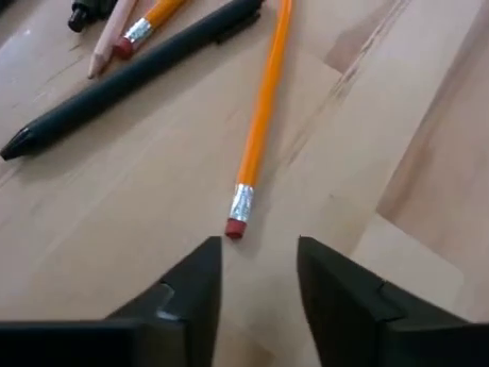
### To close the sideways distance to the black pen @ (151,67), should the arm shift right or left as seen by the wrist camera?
Left

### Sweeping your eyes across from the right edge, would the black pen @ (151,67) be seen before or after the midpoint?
After

